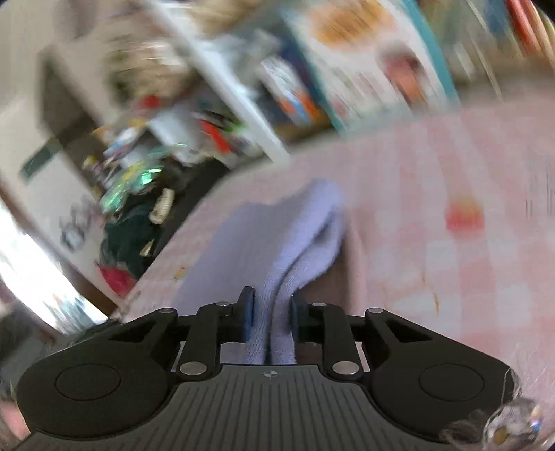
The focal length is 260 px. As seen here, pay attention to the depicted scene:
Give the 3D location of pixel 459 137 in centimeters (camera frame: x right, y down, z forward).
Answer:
(24.2, -11.9, 24.7)

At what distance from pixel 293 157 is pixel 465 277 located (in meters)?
0.438

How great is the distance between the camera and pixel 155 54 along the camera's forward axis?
0.480 m

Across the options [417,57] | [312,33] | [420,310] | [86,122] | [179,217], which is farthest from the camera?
[86,122]

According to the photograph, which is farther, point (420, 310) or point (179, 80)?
point (179, 80)

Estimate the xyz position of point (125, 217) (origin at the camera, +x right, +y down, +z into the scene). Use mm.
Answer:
(-424, -41, 679)

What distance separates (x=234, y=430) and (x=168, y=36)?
72.7cm

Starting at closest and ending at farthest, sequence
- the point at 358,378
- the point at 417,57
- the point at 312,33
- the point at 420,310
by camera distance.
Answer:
the point at 358,378, the point at 420,310, the point at 417,57, the point at 312,33

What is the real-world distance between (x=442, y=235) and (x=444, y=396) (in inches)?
6.91

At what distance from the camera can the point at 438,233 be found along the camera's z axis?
0.601 ft

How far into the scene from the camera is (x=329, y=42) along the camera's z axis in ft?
1.227

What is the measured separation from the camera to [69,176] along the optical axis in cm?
204.7

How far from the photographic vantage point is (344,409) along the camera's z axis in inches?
1.74

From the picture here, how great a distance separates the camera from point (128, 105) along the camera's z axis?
3.399ft

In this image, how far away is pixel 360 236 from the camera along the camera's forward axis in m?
0.241

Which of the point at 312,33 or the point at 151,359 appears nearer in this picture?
the point at 151,359

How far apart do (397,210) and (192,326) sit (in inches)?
8.82

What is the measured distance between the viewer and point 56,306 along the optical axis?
1899 mm

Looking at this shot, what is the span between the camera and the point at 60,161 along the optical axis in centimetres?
197.3

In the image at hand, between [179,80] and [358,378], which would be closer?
[358,378]

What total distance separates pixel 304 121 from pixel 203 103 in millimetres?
595

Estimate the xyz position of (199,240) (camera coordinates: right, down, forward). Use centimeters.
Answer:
(-13.2, 1.7, 48.0)

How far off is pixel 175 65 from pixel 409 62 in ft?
1.668
